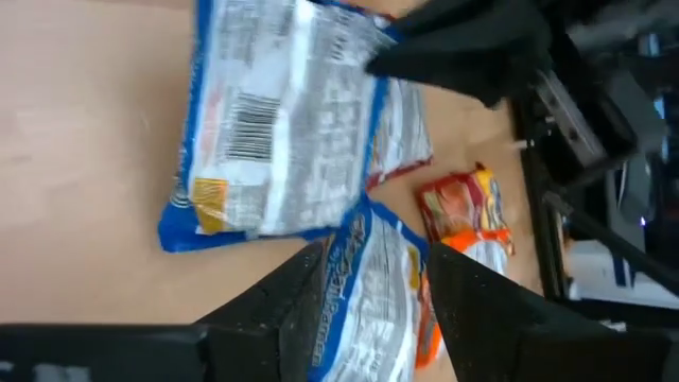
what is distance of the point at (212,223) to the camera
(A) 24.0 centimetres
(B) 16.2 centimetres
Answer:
B
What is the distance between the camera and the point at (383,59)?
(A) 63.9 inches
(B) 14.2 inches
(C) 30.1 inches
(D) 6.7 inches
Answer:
D
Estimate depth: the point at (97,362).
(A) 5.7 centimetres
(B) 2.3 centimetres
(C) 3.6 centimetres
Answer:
C
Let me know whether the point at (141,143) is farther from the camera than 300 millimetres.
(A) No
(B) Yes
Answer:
A
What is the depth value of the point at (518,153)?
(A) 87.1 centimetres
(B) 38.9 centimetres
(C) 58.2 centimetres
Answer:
C
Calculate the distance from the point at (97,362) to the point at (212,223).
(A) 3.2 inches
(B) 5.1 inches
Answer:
B
